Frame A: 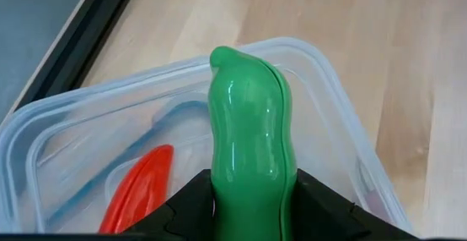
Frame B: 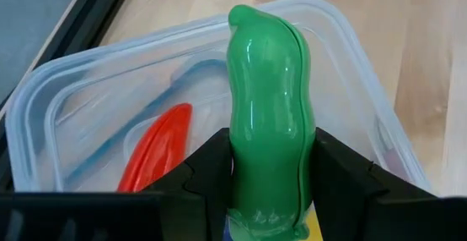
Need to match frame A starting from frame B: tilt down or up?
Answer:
Up
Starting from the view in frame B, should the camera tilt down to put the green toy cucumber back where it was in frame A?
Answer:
No
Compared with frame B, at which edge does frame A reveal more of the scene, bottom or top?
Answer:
Top
